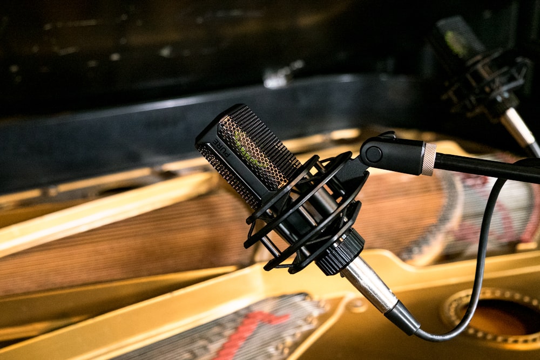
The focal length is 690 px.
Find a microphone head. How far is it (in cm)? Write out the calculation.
Position in the image: (247, 155)
Opposite edges: (213, 120), (280, 187)
Span in the image = √((280 − 213)² + (187 − 120)²) = 95 px
True span ≈ 7.2 cm
Depth = focal length × true span / span in the image = 690 × 7.2 / 95 = 52.3 cm
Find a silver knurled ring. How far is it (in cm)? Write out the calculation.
Position in the image: (429, 159)
Opposite edges: (426, 175), (431, 143)
Span in the image = √((431 − 426)² + (175 − 143)²) = 32 px
True span ≈ 2.3 cm
Depth = focal length × true span / span in the image = 690 × 2.3 / 32 = 49.6 cm
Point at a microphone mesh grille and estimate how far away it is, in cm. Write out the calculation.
Position in the image: (258, 148)
Opposite edges: (228, 116), (288, 181)
Span in the image = √((288 − 228)² + (181 − 116)²) = 88 px
True span ≈ 6.8 cm
Depth = focal length × true span / span in the image = 690 × 6.8 / 88 = 53.3 cm
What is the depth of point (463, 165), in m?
0.497
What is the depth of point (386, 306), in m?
0.560
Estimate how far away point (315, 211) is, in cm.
54.2
